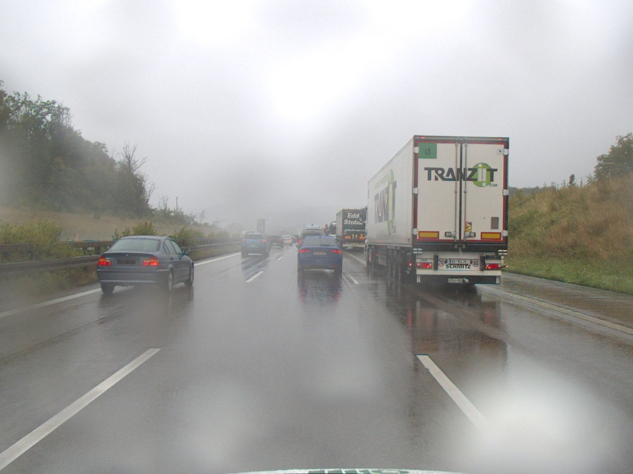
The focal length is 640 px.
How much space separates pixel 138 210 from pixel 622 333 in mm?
10629

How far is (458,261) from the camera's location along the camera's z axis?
17054 mm

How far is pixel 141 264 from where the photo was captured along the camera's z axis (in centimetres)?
1515

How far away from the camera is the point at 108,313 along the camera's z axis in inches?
594

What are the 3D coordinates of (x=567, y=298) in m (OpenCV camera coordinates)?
(6.47, 1.50, 16.38)

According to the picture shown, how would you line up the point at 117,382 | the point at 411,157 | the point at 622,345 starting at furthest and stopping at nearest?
the point at 411,157 > the point at 622,345 > the point at 117,382

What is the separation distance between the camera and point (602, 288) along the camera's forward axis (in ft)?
64.0

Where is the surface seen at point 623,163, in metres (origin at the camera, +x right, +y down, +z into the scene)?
(22.88, -5.22, 47.25)

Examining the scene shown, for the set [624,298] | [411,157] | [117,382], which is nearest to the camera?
[117,382]

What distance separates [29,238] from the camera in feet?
53.7

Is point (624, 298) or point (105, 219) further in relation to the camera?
point (624, 298)

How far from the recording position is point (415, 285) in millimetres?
16949

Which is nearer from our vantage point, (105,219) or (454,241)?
(105,219)

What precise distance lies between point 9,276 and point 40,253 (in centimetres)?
211

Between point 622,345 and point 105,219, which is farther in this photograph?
point 105,219

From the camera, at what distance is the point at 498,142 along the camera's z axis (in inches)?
668

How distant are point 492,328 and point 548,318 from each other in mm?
6930

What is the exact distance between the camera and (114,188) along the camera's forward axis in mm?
15146

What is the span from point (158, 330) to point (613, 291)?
13422mm

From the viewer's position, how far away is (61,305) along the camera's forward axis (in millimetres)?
13445

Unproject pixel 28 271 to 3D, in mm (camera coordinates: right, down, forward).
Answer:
(-7051, 818, 15739)

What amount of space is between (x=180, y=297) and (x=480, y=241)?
7.89 m

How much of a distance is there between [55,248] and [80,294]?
8.70ft
